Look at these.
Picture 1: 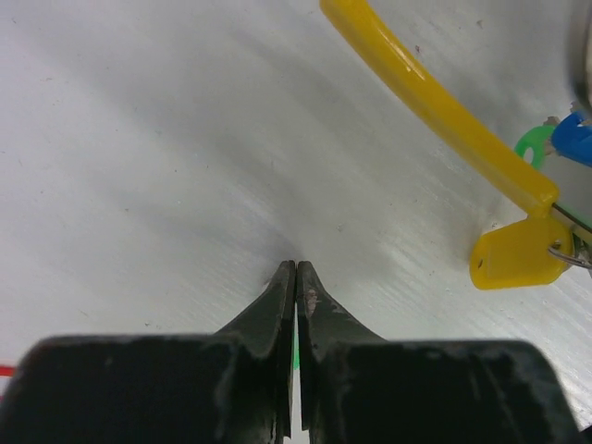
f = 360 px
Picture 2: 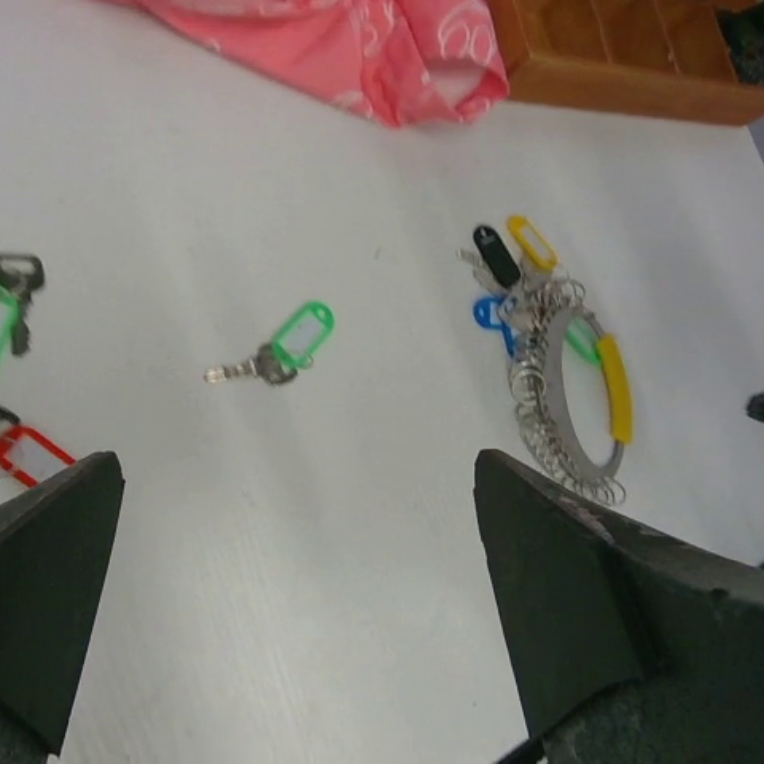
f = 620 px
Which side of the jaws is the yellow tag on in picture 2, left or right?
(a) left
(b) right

b

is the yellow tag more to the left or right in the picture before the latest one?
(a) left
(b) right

b

